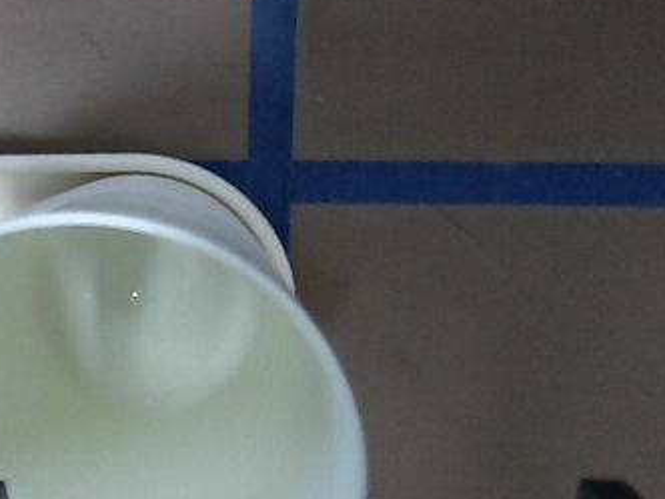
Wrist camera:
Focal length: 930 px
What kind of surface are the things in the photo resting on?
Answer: They are on a flat, dull brownish-grey surface.
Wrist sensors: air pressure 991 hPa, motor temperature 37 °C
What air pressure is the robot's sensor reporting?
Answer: 991 hPa
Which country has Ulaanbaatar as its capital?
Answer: Ulaanbaatar is the capital of Mongolia.
Give me the range from the camera to the point at x=481, y=43. (in millimetres)
Answer: 204
I'd like to know the distance between the point at x=125, y=209 and the point at x=87, y=421. (in millimetres)
Answer: 79
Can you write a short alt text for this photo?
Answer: A close view from above of a pale, round, open container beside a cream-coloured rim, with blue strips crossing a brownish surface.
At what distance from the camera does the point at x=559, y=427 appear in millimetres?
Answer: 232
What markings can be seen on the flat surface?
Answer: Blue strips that look like tape run across it and meet at right angles.
i need the depth for the point at x=87, y=421
(in millimetres)
Answer: 211
